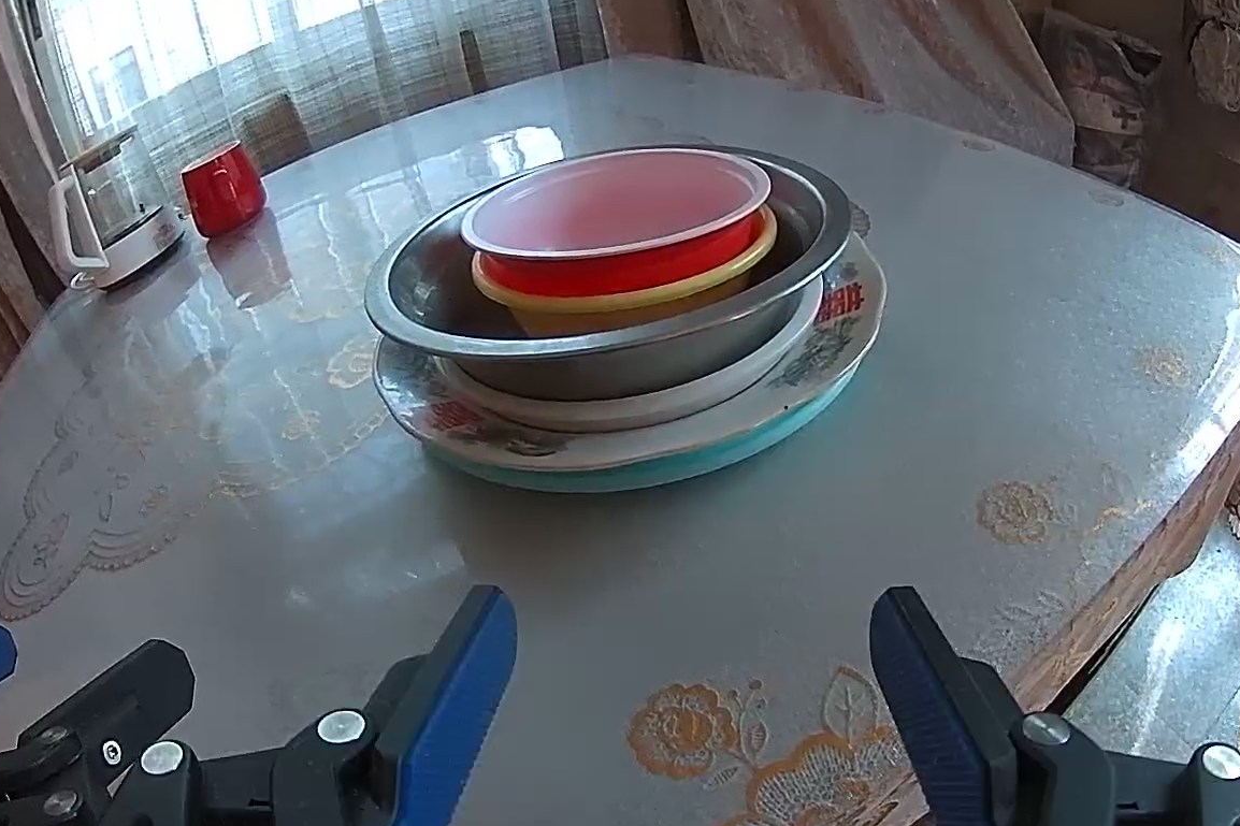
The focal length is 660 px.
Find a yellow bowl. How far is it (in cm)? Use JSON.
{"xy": [619, 309], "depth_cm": 20.9}
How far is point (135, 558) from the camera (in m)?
0.226
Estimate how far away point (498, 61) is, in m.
1.078
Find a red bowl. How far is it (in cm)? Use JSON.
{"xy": [661, 265], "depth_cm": 20.8}
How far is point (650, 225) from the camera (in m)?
0.243
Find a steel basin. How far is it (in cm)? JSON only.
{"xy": [422, 300], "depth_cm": 23.8}
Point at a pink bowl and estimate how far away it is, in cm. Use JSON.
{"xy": [643, 198], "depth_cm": 25.7}
